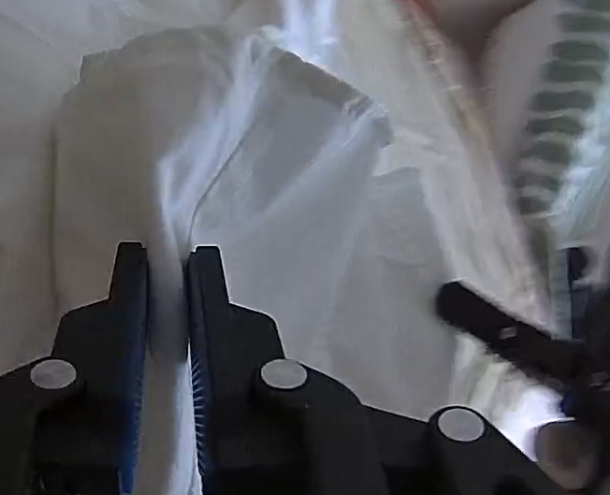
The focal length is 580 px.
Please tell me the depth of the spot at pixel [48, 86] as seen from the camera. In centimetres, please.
approximately 15.9 centimetres
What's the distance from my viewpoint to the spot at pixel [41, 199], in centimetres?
approximately 14.3 centimetres
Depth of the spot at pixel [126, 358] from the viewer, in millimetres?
approximately 87 millimetres
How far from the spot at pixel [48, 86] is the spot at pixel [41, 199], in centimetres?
approximately 4.1 centimetres
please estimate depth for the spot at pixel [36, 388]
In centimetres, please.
approximately 7.4 centimetres
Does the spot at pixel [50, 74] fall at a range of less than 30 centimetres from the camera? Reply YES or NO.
YES
